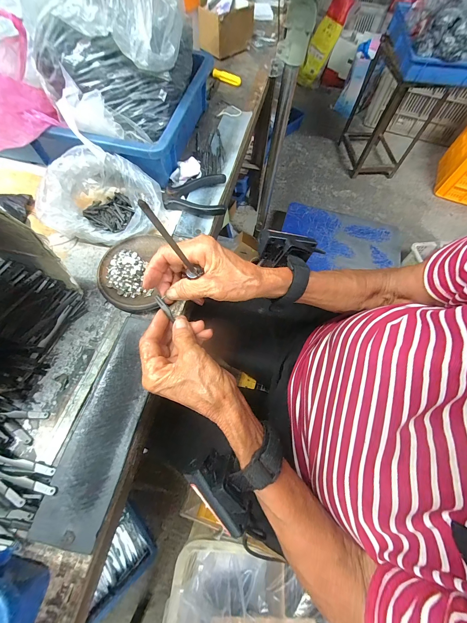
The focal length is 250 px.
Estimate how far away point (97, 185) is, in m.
0.305
